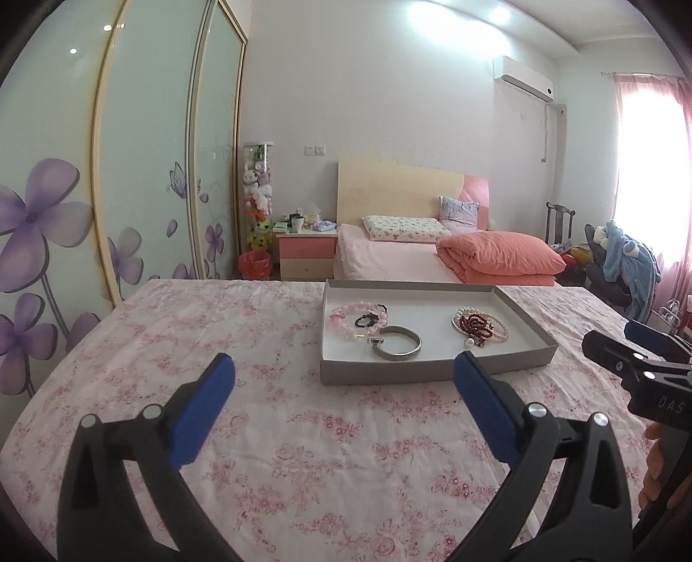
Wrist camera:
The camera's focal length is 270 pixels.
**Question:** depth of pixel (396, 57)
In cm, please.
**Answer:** about 174.5 centimetres

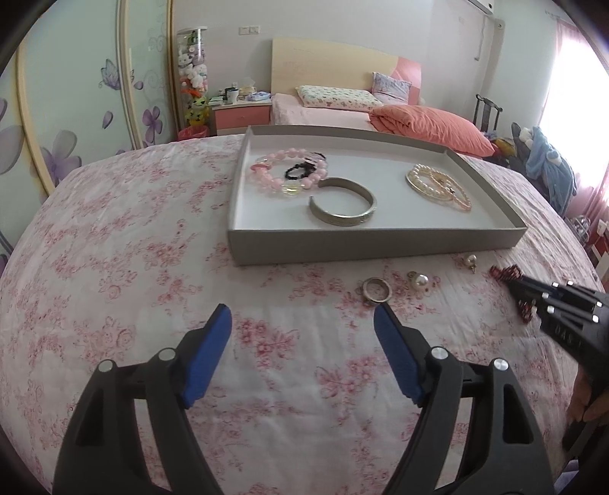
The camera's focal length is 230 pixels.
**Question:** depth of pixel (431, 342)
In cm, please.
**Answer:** about 13.3 centimetres

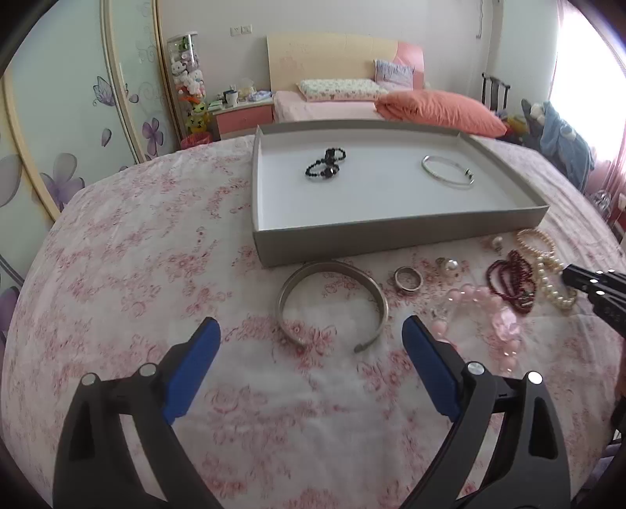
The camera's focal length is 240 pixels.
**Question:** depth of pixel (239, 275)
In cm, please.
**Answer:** about 16.5 centimetres

